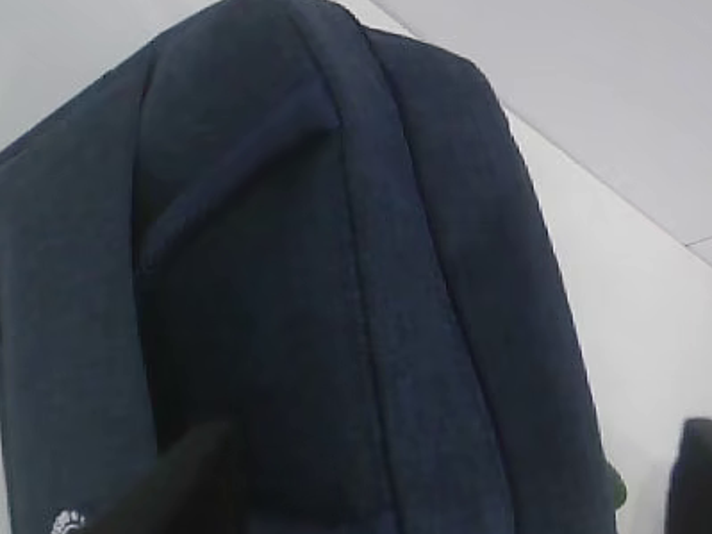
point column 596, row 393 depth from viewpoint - 56.6 cm
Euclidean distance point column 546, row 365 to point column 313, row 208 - 8.3 cm
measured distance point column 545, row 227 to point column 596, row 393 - 32.0 cm
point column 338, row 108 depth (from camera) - 22.6 cm
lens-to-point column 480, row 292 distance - 24.9 cm
